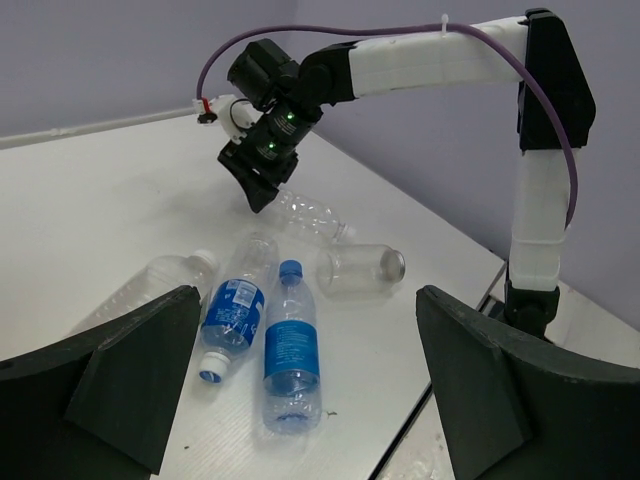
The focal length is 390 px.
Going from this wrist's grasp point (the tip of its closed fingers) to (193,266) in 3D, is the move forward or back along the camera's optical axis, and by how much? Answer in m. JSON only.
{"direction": "forward", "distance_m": 0.310}

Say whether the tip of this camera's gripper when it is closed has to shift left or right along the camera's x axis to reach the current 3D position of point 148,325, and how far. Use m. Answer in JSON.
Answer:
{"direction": "left", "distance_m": 0.040}

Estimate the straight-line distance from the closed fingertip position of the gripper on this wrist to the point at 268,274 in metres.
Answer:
0.372

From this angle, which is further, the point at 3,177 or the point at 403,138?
the point at 403,138

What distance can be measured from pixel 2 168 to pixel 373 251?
57.0cm

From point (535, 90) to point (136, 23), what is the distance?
65.0 cm

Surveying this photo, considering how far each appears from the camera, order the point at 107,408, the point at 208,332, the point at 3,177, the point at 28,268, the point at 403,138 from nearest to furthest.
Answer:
the point at 107,408
the point at 208,332
the point at 28,268
the point at 3,177
the point at 403,138

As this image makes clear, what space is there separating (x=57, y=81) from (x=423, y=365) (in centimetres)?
72.6

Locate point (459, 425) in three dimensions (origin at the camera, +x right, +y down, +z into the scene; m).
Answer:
(0.036, 0.047, 0.102)

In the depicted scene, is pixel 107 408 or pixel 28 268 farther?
pixel 28 268

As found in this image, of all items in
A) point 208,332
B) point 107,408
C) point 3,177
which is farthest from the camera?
point 3,177

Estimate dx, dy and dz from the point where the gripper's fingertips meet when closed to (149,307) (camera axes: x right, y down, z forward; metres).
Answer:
(-0.045, 0.002, -0.036)

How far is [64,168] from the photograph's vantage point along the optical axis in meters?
0.607

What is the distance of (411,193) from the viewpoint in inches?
36.53

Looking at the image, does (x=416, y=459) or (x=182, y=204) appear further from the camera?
(x=182, y=204)

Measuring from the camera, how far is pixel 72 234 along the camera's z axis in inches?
20.47

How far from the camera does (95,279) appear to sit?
1.581ft

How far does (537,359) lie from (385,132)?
889 millimetres

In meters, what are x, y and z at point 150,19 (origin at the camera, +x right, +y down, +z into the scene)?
(-0.305, -0.400, 0.684)

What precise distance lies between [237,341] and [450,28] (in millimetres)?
398

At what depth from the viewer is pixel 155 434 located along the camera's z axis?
10.7cm

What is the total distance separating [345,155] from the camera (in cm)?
92.6

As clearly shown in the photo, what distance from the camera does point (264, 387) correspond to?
423mm

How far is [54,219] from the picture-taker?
0.529m

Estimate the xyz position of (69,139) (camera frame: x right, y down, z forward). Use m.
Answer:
(-0.434, -0.182, 0.663)

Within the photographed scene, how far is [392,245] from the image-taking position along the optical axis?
721mm

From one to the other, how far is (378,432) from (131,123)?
70.4 centimetres
